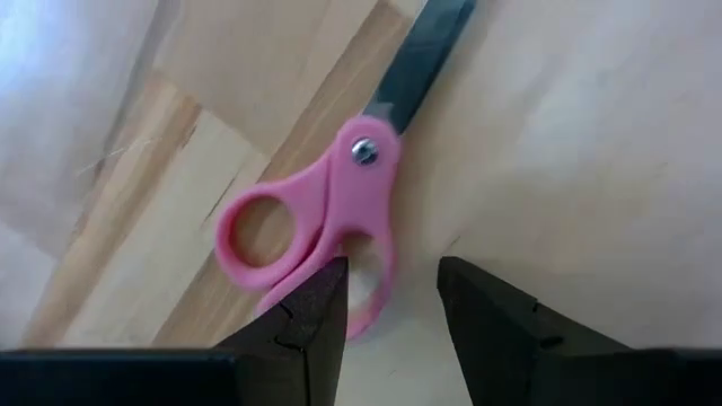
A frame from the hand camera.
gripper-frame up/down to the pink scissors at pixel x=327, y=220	up by 1.9 cm
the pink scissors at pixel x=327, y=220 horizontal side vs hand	left
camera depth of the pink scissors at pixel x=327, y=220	9.5 cm
